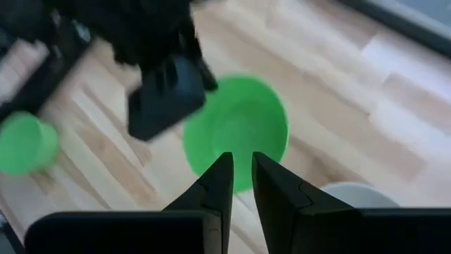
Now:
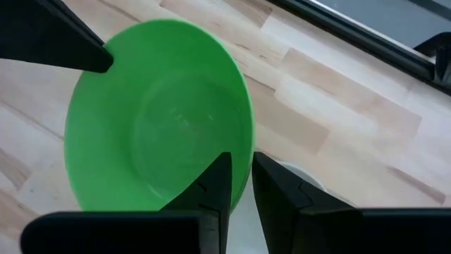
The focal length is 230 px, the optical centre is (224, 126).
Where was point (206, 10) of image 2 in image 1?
[308, 31]
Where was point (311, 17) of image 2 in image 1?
[424, 41]
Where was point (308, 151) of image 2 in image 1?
[398, 180]
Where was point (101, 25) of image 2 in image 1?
[213, 41]
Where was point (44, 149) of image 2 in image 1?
[162, 139]
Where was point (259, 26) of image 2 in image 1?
[360, 49]
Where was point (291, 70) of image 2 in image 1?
[390, 96]
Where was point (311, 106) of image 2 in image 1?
[409, 135]
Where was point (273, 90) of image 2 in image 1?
[367, 114]
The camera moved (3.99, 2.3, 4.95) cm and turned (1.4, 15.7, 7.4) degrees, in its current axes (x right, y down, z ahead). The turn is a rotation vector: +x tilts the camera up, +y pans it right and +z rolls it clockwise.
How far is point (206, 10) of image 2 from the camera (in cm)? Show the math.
Match in image 1: (308, 31)
Lens distortion: small
Corrected for the turn = (308, 31) rotated by (-1.4, -15.7, -7.4) degrees = (230, 37)
Shift in y = 37 - 10 = 27 px
Pixels from centre = 37 - 126 = -89 px
Depth = (focal length · move down - pixels from centre · move ahead) / shift = (230 · 2.3 - (-89) · 4.95) / 27 = (529 - (-440.55)) / 27 = 969.55 / 27 = 35.9 cm
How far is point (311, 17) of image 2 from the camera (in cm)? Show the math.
Match in image 1: (424, 41)
Lens distortion: small
Corrected for the turn = (424, 41) rotated by (-1.4, -15.7, -7.4) degrees = (322, 43)
Shift in y = 43 - 17 = 26 px
Pixels from centre = 43 - 126 = -83 px
Depth = (focal length · move down - pixels from centre · move ahead) / shift = (230 · 2.3 - (-83) · 4.95) / 26 = (529 - (-410.85)) / 26 = 939.85 / 26 = 36.1 cm
